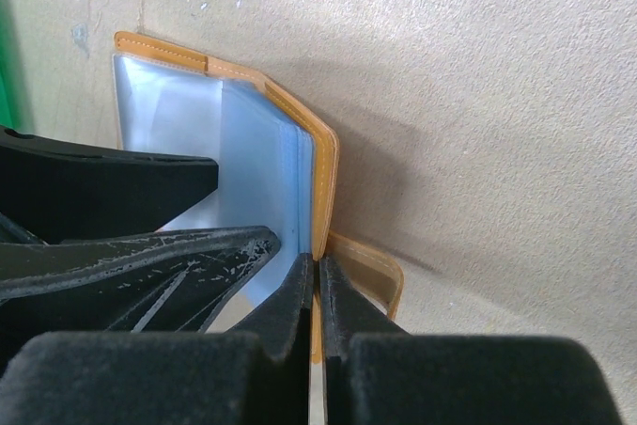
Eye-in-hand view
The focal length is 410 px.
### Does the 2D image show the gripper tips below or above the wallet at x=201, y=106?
below

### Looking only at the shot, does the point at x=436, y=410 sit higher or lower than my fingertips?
lower

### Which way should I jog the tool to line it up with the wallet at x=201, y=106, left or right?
left

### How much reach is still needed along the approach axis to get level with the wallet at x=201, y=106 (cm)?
7.1

